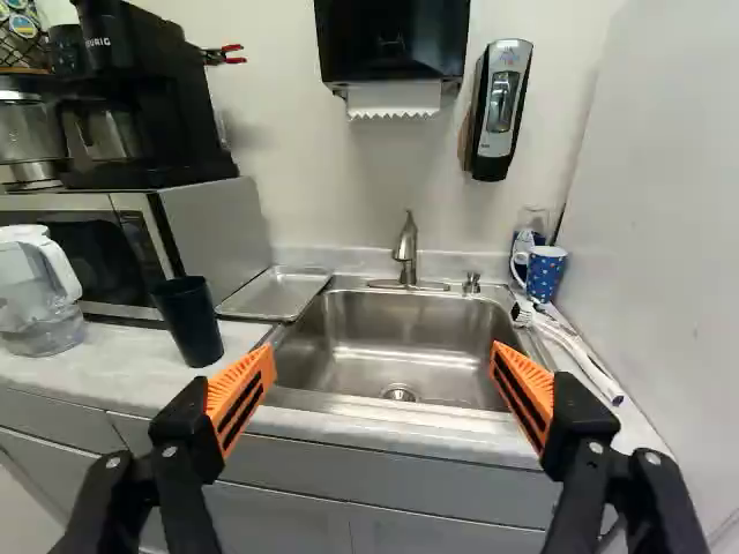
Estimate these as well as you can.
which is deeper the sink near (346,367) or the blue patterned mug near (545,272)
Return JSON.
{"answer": "sink"}

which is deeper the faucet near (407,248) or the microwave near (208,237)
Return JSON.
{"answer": "faucet"}

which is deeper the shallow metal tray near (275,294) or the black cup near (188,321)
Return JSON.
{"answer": "shallow metal tray"}

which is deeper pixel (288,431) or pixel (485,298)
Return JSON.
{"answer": "pixel (485,298)"}

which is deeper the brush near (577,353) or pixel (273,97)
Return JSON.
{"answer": "pixel (273,97)"}

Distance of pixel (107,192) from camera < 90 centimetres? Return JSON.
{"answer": true}

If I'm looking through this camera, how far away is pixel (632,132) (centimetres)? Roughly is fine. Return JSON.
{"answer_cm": 51}

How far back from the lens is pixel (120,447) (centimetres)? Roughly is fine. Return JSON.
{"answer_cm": 56}

